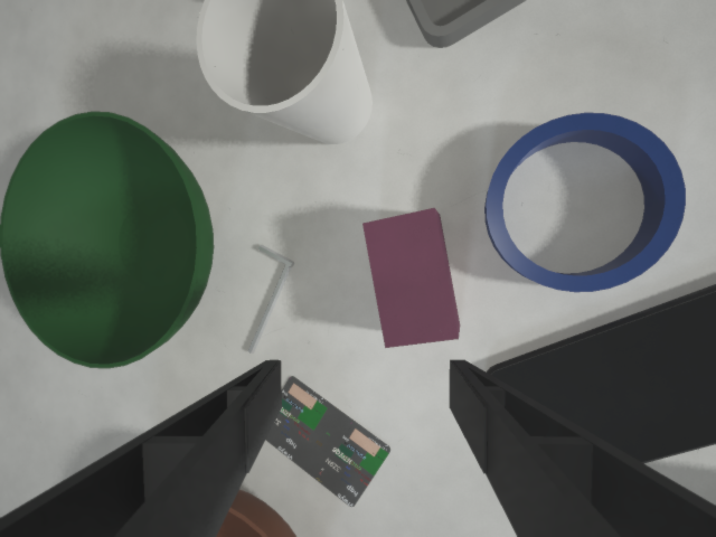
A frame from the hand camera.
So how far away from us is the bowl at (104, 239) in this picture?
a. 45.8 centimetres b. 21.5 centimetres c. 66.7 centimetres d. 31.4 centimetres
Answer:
d
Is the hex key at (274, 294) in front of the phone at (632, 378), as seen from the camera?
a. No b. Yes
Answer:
a
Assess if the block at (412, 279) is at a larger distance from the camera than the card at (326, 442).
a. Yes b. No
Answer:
b
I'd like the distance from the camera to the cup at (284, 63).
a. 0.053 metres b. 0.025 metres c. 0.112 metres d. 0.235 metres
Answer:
d
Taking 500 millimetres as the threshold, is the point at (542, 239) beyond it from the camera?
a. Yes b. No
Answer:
b
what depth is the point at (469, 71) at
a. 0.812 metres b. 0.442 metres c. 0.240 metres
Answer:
c
